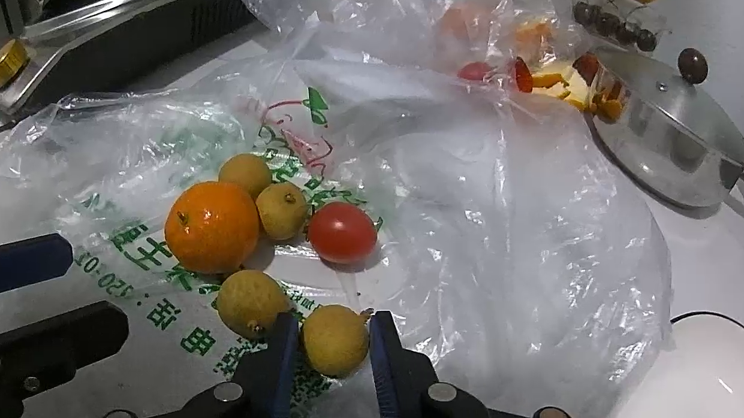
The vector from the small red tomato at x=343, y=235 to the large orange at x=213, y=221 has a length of 2.0 inches.
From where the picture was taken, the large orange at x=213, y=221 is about 5.4 inches away.
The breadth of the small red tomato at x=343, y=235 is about 1.0 inches.
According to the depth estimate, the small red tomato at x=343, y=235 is 5.8 inches from the camera.
